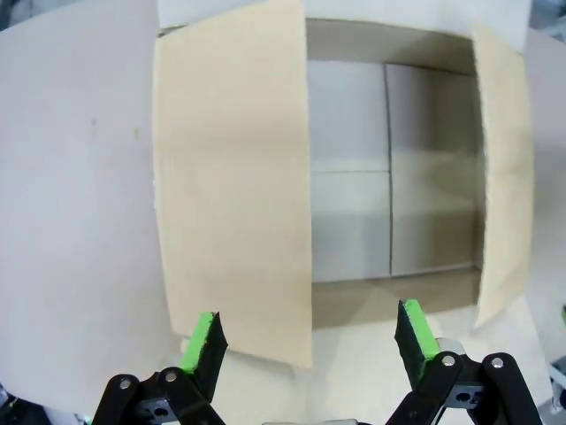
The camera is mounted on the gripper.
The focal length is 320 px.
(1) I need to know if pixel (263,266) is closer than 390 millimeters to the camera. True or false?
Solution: True.
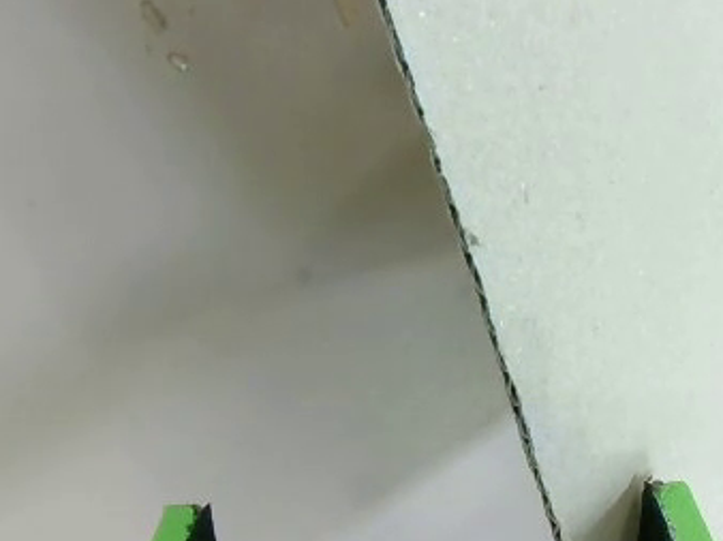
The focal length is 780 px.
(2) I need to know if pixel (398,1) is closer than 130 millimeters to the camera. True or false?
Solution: True.
